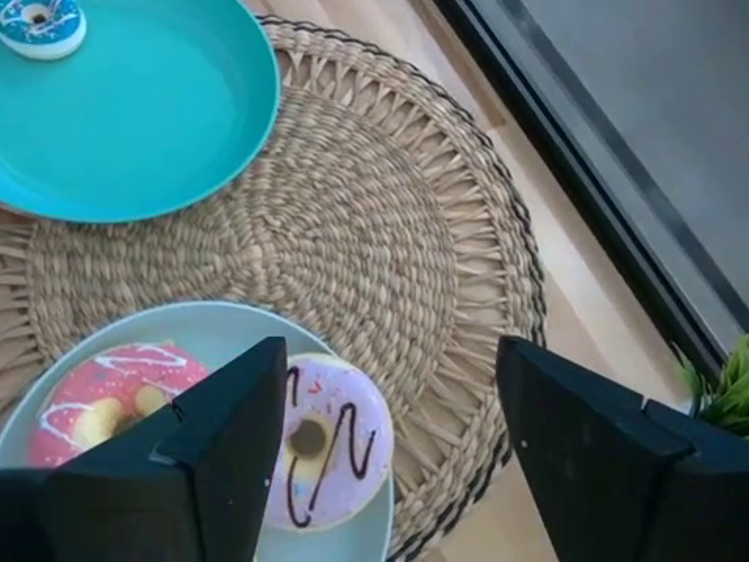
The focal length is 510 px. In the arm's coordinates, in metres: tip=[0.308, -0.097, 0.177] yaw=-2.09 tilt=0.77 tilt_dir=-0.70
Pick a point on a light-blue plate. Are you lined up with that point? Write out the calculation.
Light-blue plate: at (21, 429)
Going straight down, the gripper lands at: (325, 432)
Offset right in the image ≈ -0.137 m
Offset up in the image ≈ -0.001 m
Image right, in the arm's axes = (cos(yaw), sin(yaw)) = (cos(-2.09), sin(-2.09)) = (-0.496, -0.868)
Image up, in the arm's axes = (-sin(yaw), cos(yaw)) = (0.868, -0.496)
Move = offset right × image right + offset up × image up = -0.137 × (-0.496, -0.868) + (-0.001) × (0.868, -0.496) = (0.067, 0.119) m
Goal = tip + move = (0.308, -0.097) + (0.067, 0.119) = (0.375, 0.022) m
Length of the move = √(0.067² + 0.119²) = 0.137 m
Lined up (within 0.02 m)? 0.137 ≥ 0.02, so no
